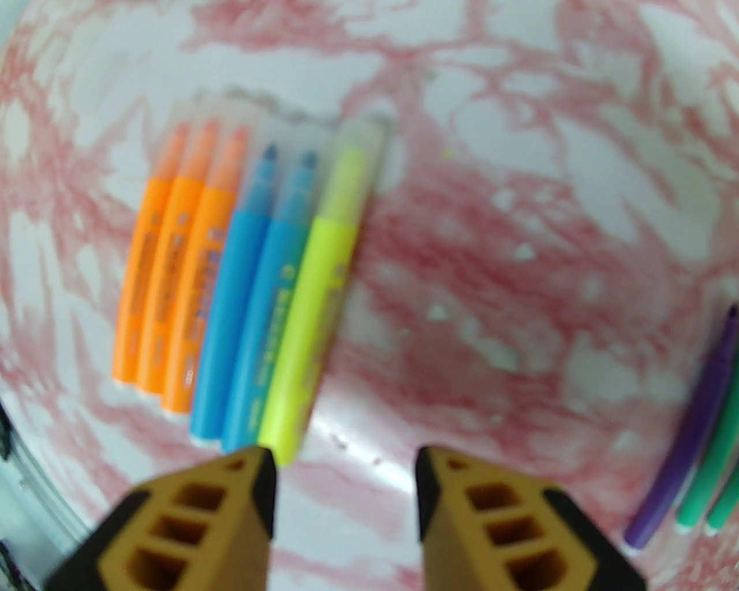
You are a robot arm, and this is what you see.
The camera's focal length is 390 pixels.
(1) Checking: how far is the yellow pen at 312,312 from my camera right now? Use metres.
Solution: 0.126 m.
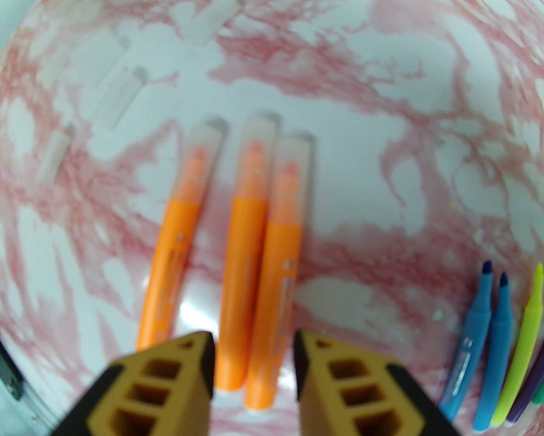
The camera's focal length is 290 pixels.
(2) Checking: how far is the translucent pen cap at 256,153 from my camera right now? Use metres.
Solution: 0.131 m.
